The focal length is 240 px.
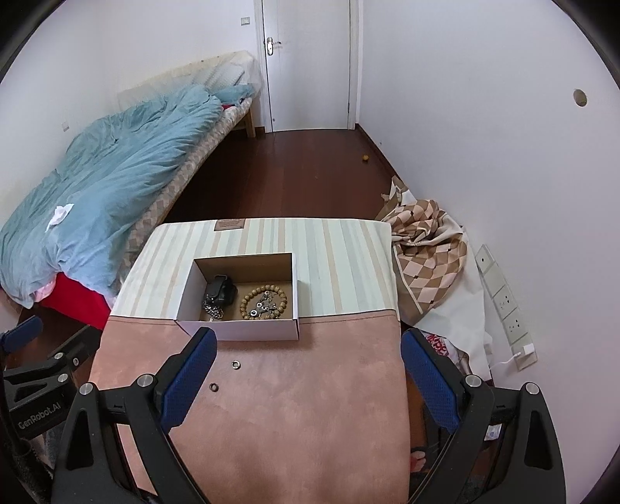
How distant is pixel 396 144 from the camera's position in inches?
53.13

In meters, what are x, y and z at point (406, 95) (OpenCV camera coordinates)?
(0.563, -0.965, 1.037)

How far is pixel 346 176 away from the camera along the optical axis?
1544 millimetres

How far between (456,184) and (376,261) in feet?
2.16

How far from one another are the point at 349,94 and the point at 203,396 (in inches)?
99.92

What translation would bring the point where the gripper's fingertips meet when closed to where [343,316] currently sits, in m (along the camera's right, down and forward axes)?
(0.056, 0.050, 0.252)

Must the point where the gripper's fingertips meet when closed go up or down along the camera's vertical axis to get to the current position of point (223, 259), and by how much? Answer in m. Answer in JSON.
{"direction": "up", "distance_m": 0.043}

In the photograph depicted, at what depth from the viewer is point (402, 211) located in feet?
2.71

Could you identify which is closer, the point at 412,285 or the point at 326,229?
the point at 326,229

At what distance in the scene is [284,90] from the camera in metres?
1.86

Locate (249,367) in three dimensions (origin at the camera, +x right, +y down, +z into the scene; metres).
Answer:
(-0.088, 0.155, 0.327)

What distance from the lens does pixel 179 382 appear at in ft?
0.23

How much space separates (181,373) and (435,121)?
3.963ft

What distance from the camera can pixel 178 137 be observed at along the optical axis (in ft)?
2.47

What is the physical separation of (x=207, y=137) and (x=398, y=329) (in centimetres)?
120.1

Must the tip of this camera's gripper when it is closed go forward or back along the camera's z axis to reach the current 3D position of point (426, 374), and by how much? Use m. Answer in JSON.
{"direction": "back", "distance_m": 0.049}

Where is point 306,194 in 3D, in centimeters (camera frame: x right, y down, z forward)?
(-0.9, -41.6, 139.9)

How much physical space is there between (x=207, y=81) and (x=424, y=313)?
238.7cm

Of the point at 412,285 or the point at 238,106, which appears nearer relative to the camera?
the point at 412,285

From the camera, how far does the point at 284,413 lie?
282 millimetres

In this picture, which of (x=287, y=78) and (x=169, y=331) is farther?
(x=287, y=78)

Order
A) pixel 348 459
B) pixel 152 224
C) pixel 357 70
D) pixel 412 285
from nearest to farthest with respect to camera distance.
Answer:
pixel 348 459
pixel 152 224
pixel 412 285
pixel 357 70

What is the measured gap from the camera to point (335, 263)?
45.6cm

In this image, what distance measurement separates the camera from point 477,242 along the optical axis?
2.324ft

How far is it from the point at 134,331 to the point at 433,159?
1.26 m

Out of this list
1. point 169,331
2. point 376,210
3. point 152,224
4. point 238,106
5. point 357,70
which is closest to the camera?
point 169,331

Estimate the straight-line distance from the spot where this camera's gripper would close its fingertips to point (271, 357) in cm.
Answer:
24.0
